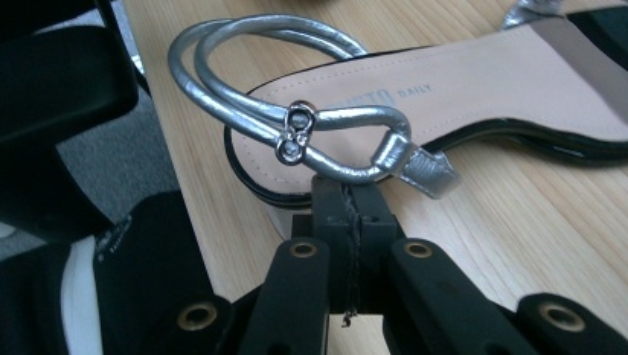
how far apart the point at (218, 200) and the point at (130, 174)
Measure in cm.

88.1 cm

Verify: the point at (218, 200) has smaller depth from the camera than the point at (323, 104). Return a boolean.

false

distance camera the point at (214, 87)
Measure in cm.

9.1 cm

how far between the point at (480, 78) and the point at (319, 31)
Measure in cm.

7.8 cm

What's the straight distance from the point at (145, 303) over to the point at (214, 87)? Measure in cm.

18.7 cm

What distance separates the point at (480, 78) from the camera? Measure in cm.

15.1 cm

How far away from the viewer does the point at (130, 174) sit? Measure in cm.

91.2 cm

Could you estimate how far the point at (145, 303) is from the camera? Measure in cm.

21.8 cm

